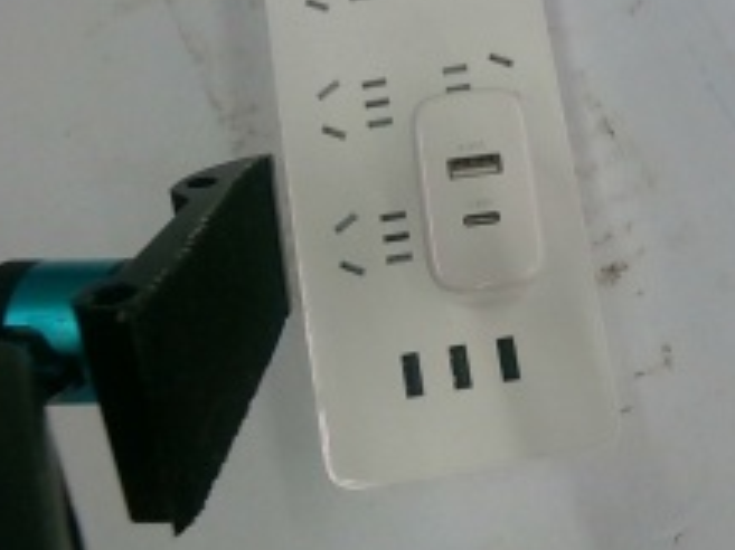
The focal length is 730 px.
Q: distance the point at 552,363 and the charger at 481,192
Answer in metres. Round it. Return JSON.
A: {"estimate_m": 0.05}
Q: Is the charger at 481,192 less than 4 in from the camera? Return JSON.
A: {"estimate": false}
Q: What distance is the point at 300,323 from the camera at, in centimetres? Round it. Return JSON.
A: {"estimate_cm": 25}
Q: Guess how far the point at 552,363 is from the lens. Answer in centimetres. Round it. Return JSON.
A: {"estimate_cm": 20}
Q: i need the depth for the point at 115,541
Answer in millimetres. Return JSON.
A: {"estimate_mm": 256}
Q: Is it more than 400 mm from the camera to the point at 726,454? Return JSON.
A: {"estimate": false}
